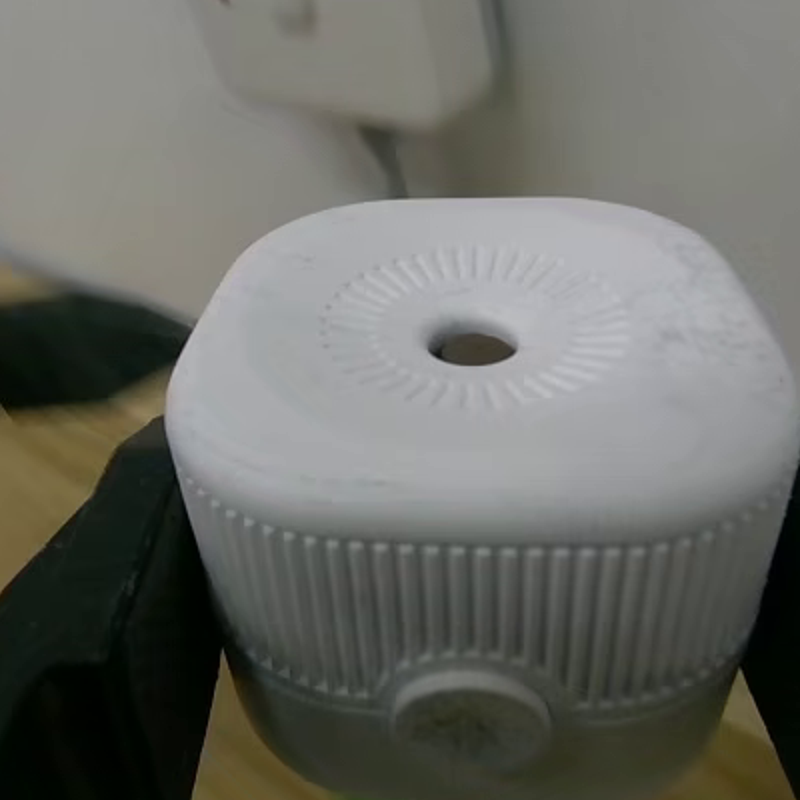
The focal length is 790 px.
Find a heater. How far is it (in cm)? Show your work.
Position in the image: (489, 393)
Endpoints: (185, 505), (787, 505)
Size in the image = 787 - 185 = 602 px
True size ≈ 5.0 cm
Distance = focal length * true size / size in the image = 790 * 5.0 / 602 = 6.6 cm
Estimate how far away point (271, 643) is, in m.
0.068
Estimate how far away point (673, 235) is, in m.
0.089
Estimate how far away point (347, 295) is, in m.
0.082
